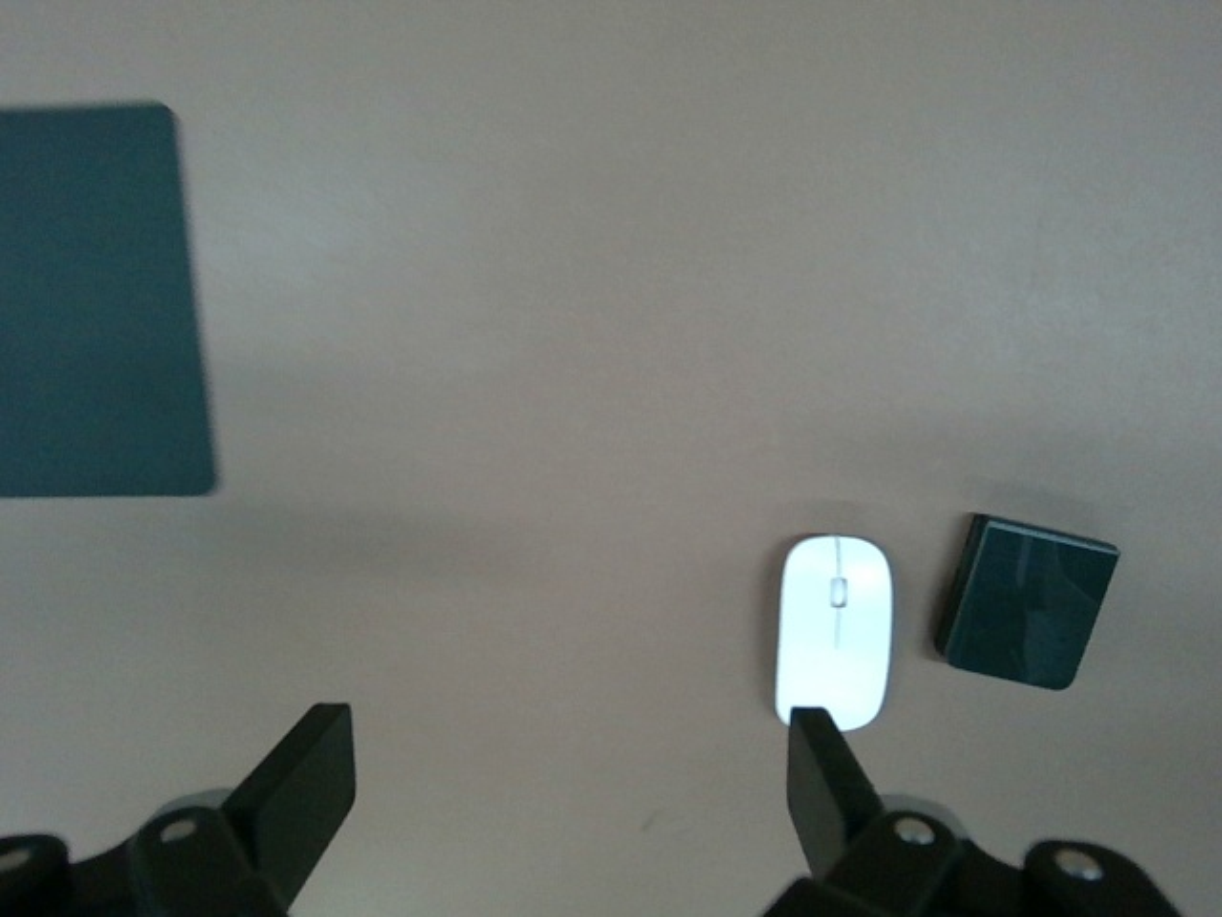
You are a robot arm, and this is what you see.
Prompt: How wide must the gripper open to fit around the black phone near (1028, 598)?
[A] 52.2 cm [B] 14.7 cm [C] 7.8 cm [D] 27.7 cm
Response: C

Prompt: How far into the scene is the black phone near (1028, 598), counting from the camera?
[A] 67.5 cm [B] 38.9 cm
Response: B

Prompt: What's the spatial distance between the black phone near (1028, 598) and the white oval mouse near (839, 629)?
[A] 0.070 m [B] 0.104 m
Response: B

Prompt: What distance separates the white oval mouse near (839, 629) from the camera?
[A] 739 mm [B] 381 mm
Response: B

